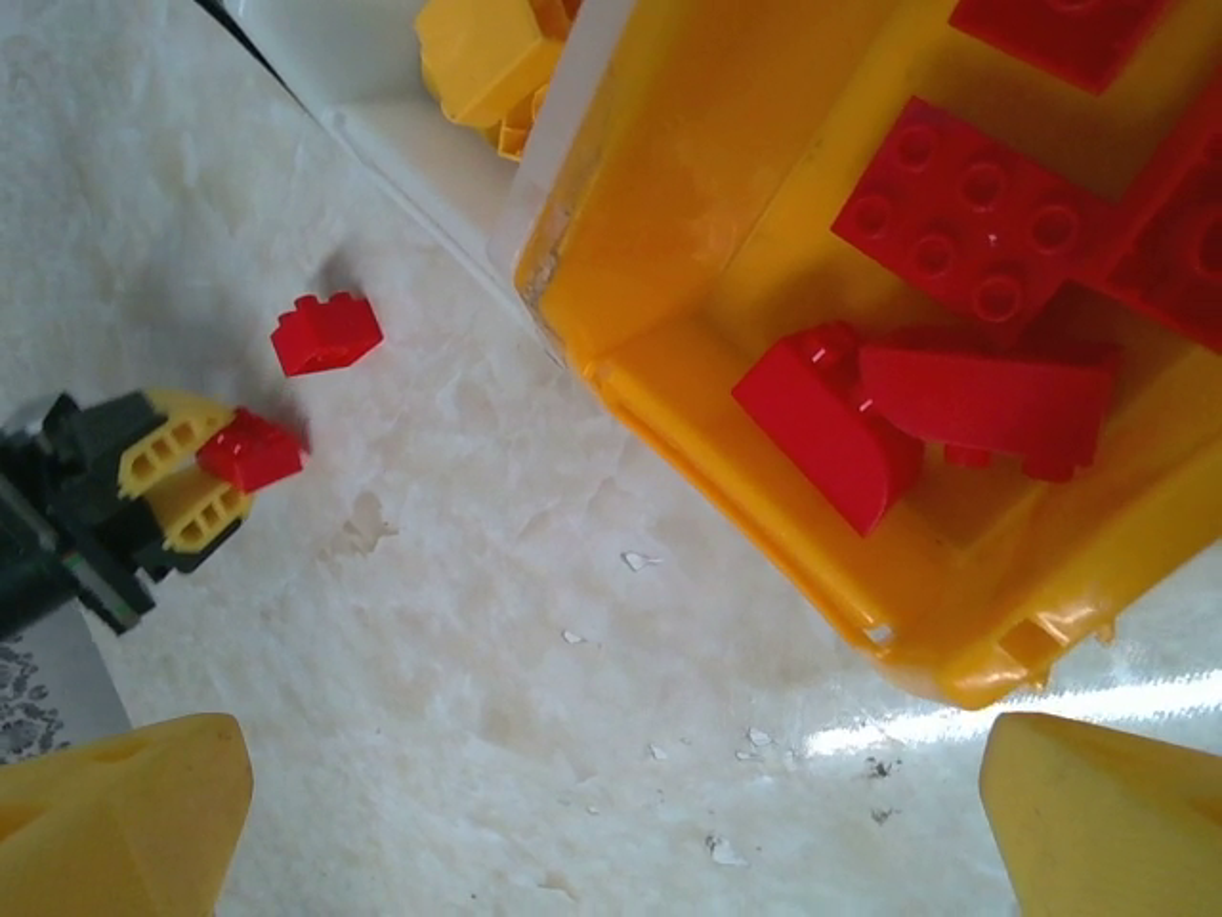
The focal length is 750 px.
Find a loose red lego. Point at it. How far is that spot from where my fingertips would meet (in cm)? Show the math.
Where the fingertips would meet: pixel (616, 750), depth ≈ 9.3 cm
Loose red lego: pixel (325, 335), depth ≈ 30.4 cm
Ahead = object depth - fingertip depth = 30.4 - 9.3 = 21.1 cm
Right of the fingertips ≈ -11.7 cm
Down from the fingertips ≈ -8.9 cm
Distance = √(ahead² + right² + down²) = √(21.1² + (-11.7)² + (-8.9)²) = 25.7 cm
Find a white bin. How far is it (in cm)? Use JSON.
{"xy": [335, 67], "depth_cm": 22.0}
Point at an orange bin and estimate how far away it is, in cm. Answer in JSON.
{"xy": [726, 430], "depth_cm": 19.0}
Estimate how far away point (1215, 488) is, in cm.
9.8
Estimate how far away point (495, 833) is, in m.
0.369
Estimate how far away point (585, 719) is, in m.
0.306
